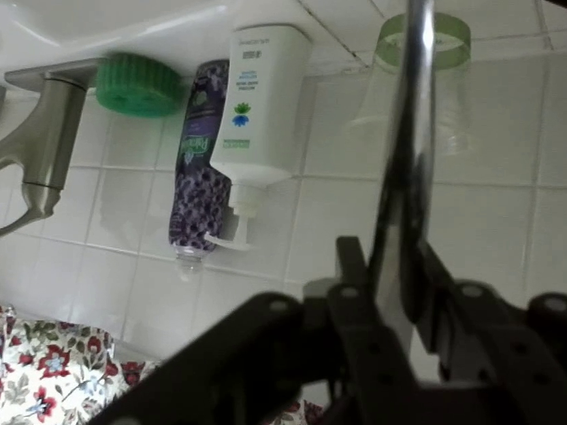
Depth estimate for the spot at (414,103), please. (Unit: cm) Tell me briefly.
Depth: 14.3 centimetres.
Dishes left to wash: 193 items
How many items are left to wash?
There are 193 items left to wash.
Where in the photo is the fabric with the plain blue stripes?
The fabric is floral, not striped; it's at the lower left.
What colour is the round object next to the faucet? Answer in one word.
Green
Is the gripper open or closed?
The gripper is closed around a shiny metal object.
